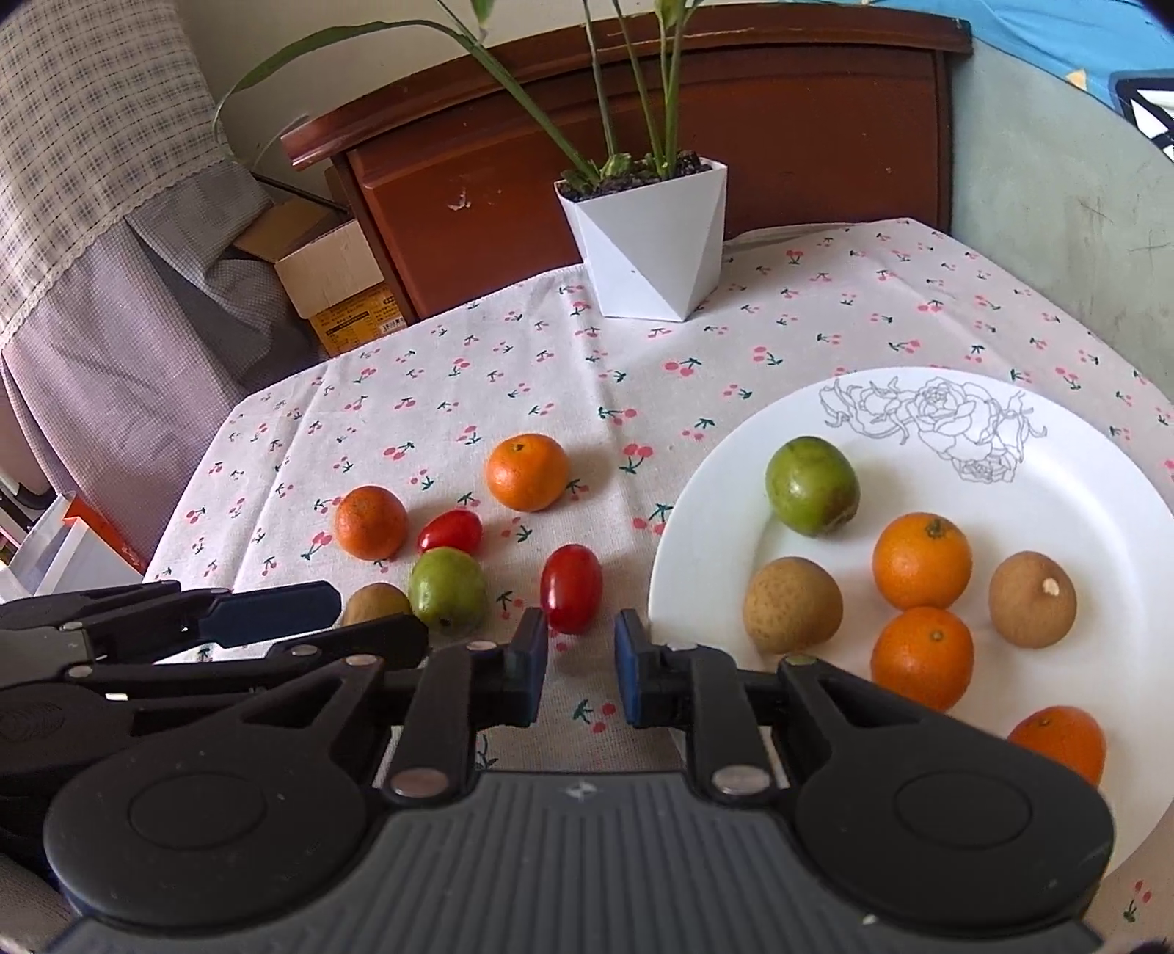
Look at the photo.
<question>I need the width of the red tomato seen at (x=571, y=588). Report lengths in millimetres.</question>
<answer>20 mm</answer>
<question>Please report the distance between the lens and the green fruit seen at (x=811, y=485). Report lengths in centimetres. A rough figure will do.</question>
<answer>16 cm</answer>
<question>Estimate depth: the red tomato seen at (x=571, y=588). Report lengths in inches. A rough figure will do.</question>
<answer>7 in</answer>
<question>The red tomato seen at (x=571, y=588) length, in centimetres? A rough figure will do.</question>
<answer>3 cm</answer>
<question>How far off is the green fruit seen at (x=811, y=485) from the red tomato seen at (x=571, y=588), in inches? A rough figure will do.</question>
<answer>3 in</answer>
